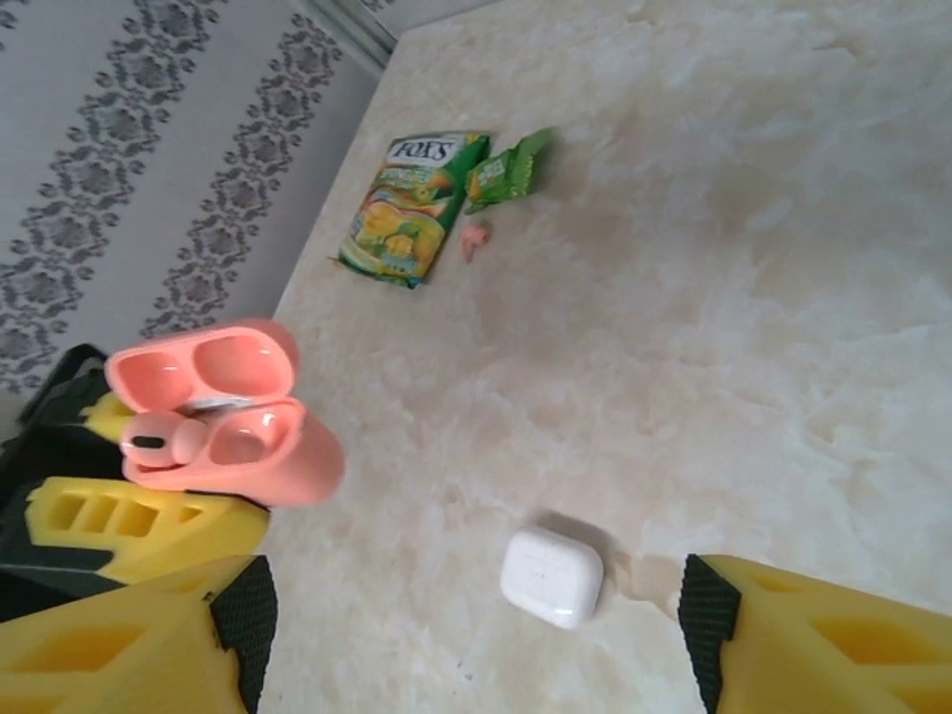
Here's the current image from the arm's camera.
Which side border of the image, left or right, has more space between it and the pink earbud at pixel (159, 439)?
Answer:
right
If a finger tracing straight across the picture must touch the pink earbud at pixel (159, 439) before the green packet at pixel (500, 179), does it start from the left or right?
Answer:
left
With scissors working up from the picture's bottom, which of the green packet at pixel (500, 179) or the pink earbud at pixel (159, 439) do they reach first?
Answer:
the pink earbud
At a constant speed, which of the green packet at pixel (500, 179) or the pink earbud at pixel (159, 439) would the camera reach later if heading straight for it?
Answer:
the green packet
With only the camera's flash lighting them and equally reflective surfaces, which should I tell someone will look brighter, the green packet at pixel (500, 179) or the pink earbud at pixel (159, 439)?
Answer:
the pink earbud
